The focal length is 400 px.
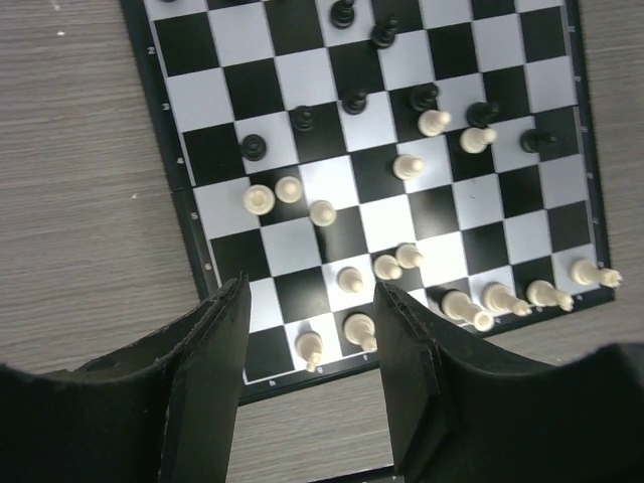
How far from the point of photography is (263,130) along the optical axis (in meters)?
0.233

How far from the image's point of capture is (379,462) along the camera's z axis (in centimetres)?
28.7

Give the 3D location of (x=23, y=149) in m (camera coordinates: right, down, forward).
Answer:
(-0.177, -0.056, 0.232)

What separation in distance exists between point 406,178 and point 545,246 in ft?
0.366

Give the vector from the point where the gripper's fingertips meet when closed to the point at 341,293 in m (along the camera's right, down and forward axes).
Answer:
(0.015, 0.013, 0.102)

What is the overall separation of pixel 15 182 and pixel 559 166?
1.127ft

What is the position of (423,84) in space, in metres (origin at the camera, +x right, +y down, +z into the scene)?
(0.062, -0.098, 0.242)

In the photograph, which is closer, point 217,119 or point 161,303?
point 217,119

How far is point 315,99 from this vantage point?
23.5cm

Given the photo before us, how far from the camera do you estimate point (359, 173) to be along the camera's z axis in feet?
0.799

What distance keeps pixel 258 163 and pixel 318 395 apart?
162 mm

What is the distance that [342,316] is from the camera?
0.828 feet

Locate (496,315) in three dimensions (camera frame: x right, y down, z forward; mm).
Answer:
(118, 49, 267)

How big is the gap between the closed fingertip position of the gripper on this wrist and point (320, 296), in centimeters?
10.1

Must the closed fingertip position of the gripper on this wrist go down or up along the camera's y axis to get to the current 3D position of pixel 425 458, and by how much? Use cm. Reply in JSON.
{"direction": "down", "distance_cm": 2.9}

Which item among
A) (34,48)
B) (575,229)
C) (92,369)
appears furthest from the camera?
(575,229)

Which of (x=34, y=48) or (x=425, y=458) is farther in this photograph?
(x=34, y=48)

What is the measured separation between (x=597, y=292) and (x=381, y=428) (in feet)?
0.596

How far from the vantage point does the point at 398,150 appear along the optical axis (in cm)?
24.5

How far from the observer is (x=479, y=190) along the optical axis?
25.6cm

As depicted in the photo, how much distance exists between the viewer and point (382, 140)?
0.798 ft

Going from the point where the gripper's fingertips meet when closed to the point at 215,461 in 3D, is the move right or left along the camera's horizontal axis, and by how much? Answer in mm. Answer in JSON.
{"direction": "left", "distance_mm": 24}

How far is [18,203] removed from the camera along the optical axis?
0.769ft

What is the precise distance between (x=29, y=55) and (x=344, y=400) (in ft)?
0.957

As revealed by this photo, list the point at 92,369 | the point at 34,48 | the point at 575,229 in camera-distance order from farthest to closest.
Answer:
1. the point at 575,229
2. the point at 34,48
3. the point at 92,369

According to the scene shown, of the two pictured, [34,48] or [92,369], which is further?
[34,48]
